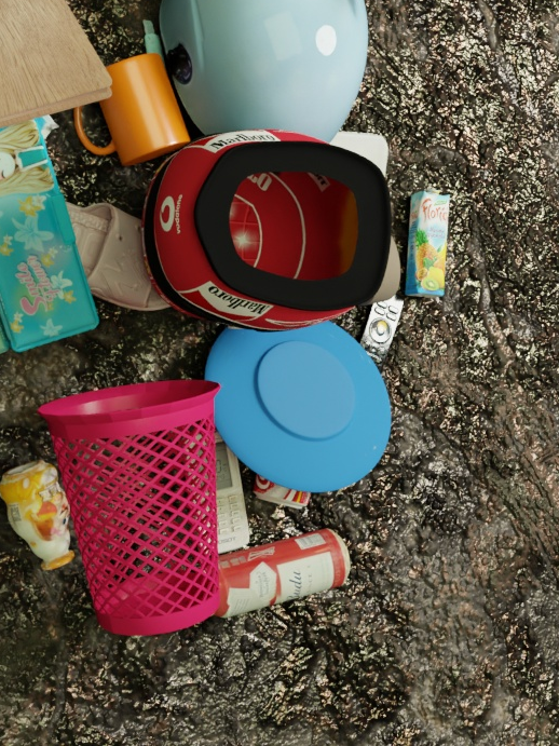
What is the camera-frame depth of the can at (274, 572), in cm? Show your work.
Opposite edges: (220, 587), (348, 552)
Actual size across the line of sight ≈ 14.9 cm
Size in the image = √((348 − 220)² + (587 − 552)²) = 133 px
Focal length ≈ 990 px
Distance from the camera = focal length × actual size ÷ size in the image = 990 × 14.9 ÷ 133 = 110.9 cm
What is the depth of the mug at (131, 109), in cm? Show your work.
Opposite edges: (76, 131), (175, 95)
Actual size across the line of sight ≈ 11.2 cm
Size in the image = √((175 − 76)² + (131 − 95)²) = 105 px
Distance from the camera = focal length × actual size ÷ size in the image = 990 × 11.2 ÷ 105 = 105.6 cm
